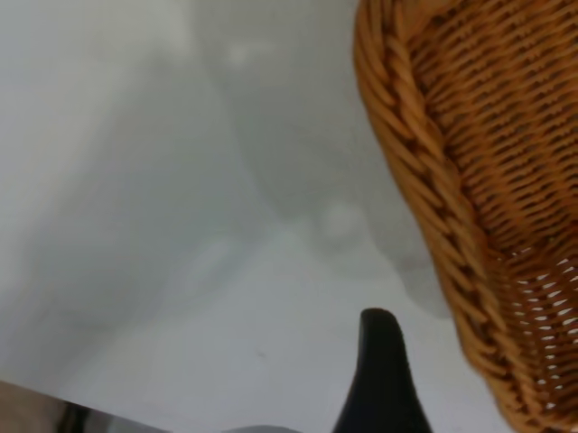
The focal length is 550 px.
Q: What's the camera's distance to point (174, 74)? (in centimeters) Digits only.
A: 24.1
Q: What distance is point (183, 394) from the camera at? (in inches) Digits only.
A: 11.6
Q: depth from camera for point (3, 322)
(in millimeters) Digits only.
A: 269
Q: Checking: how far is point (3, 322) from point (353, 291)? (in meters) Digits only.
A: 0.172
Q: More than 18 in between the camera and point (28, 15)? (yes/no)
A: No
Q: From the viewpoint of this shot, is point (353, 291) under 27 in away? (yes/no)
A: Yes
